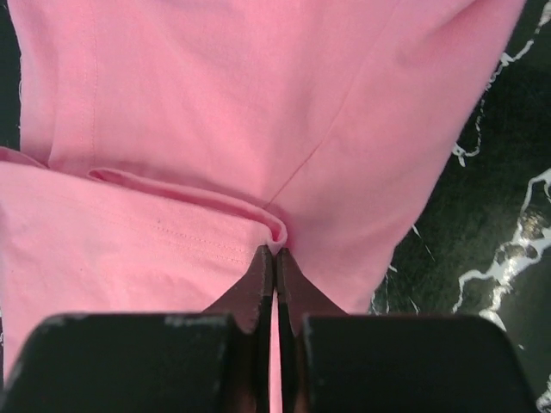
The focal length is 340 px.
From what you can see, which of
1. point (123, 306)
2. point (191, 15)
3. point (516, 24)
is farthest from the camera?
point (123, 306)

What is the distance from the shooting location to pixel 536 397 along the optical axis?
162 millimetres

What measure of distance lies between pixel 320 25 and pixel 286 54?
0.058 ft

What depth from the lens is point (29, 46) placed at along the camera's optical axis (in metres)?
0.18

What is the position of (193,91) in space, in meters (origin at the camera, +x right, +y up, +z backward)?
(-0.040, 0.055, -0.156)

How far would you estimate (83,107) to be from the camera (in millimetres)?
178

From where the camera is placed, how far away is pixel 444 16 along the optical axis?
119 millimetres

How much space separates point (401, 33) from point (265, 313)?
0.369 ft

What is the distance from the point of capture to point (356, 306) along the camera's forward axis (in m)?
0.16

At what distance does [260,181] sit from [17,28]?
15.8 centimetres

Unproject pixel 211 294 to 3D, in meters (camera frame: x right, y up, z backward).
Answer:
(-0.036, -0.045, -0.177)

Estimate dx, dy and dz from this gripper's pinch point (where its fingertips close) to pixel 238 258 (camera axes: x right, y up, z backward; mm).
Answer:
(-18, -3, -11)

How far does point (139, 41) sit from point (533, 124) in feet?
0.58

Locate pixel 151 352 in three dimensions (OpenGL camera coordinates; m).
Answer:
(-0.012, -0.014, -0.032)

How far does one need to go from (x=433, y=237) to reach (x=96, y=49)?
190 millimetres

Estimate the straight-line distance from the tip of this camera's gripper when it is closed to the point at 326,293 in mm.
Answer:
35

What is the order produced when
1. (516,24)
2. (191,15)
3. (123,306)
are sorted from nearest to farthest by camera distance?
(516,24) → (191,15) → (123,306)

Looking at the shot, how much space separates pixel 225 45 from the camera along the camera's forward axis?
14.7cm

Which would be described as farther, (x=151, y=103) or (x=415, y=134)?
(x=151, y=103)

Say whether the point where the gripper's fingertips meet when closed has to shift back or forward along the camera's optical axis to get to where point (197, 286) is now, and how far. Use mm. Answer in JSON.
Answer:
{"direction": "forward", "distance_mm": 29}

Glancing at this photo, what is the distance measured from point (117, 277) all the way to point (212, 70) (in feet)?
0.42

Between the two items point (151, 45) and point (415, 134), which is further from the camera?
point (151, 45)

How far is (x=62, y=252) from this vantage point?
20.5 cm

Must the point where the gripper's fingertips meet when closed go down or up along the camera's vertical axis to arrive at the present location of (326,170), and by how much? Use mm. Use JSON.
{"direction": "up", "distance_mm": 36}

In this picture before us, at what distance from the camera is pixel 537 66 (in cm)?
12.9

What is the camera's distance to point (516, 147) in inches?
5.44
